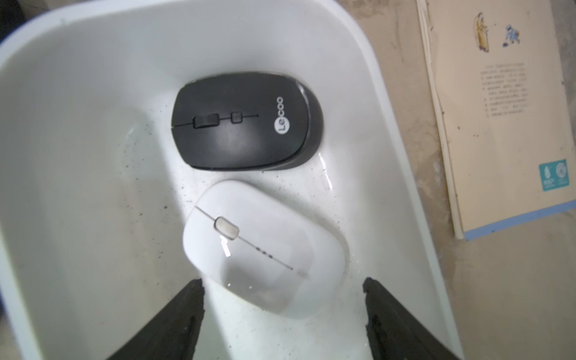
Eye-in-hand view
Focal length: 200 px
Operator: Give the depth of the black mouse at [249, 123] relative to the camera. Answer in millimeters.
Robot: 124mm
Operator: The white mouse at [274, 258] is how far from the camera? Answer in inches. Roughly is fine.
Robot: 5in
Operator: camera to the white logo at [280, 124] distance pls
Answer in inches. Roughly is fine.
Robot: 5in
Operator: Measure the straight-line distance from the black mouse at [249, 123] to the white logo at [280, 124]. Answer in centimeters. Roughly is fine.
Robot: 2cm
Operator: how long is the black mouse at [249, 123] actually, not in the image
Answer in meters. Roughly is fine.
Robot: 0.10m
